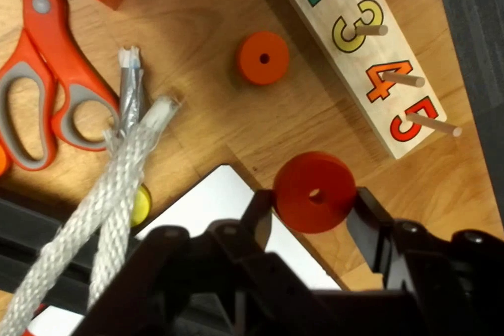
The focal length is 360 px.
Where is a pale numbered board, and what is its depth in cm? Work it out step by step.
Pixel: (352, 66)
Endpoints: (335, 72), (400, 30)
Span in the image = sqrt((400 - 335)^2 + (72 - 30)^2) = 77 px
Physical span: about 5.7 cm
Depth = focal length * physical span / span in the image = 360 * 5.7 / 77 = 26.6 cm
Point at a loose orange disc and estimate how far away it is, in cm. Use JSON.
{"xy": [263, 58], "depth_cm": 26.2}
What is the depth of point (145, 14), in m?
0.243
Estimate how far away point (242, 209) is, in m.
0.273
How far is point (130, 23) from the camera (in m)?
0.243
